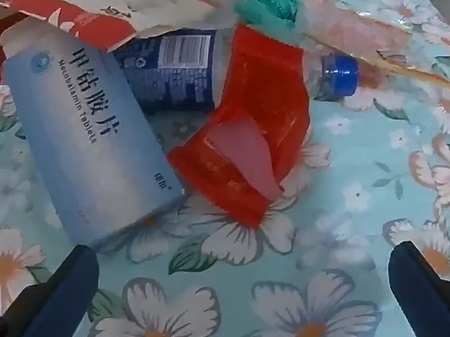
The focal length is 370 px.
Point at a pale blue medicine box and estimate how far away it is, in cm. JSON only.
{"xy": [94, 133], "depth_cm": 20.1}
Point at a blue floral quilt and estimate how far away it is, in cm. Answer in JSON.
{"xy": [301, 304], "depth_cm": 18.7}
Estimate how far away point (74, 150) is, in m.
0.198
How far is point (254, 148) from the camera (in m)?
0.222
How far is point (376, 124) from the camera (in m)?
0.277
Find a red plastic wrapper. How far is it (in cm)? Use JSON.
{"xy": [248, 139], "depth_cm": 22.2}
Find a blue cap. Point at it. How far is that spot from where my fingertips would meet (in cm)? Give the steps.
Where the fingertips would meet: pixel (244, 245), depth ≈ 13.1 cm
Blue cap: pixel (334, 76), depth ≈ 26.8 cm
Ahead = object depth − fingertip depth = 26.8 − 13.1 = 13.7 cm
Right of the fingertips ≈ 6.8 cm
Down from the fingertips ≈ -9.1 cm
Total distance = √(ahead² + right² + down²) = √(13.7² + 6.8² + (-9.1)²) = 17.8 cm
